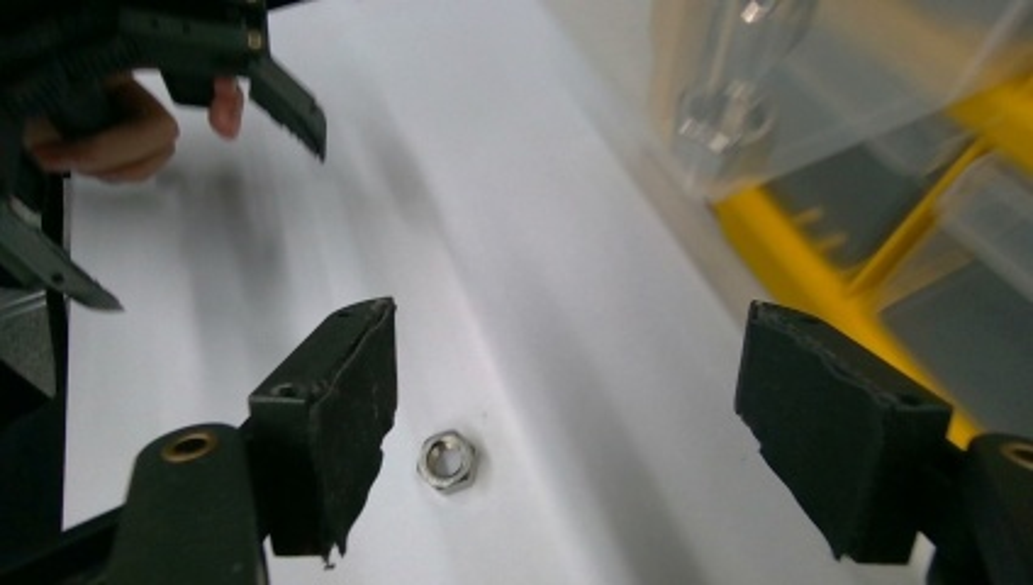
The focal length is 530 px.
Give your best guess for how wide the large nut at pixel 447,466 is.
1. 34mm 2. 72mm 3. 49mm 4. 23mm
4
